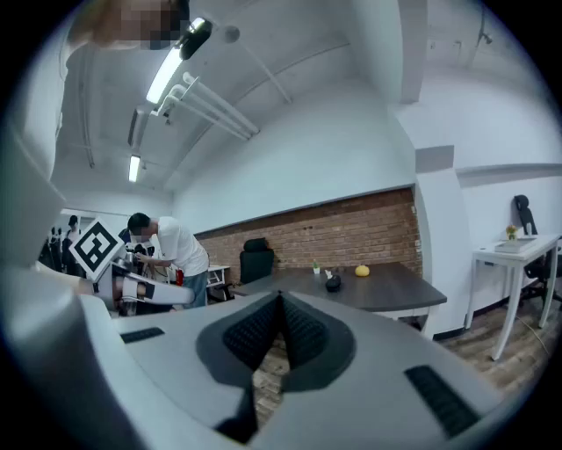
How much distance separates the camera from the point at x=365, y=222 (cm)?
114.3 centimetres
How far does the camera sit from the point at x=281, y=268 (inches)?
61.4 inches
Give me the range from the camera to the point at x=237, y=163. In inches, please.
78.2 inches
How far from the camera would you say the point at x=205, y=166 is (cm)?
259.4 centimetres
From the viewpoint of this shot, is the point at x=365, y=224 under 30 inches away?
No
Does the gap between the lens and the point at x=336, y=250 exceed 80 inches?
No
